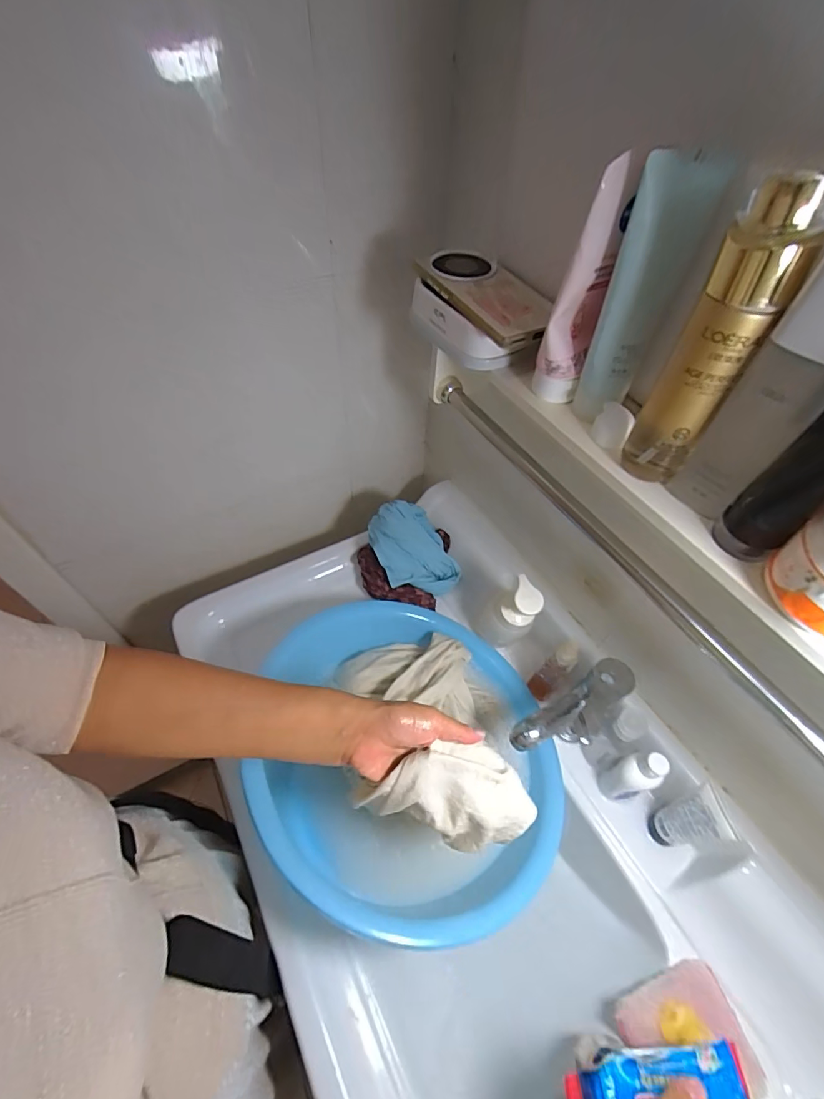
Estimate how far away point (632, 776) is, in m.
0.506
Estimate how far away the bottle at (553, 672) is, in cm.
58.3
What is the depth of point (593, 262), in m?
0.316
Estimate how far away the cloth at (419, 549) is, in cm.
69.3
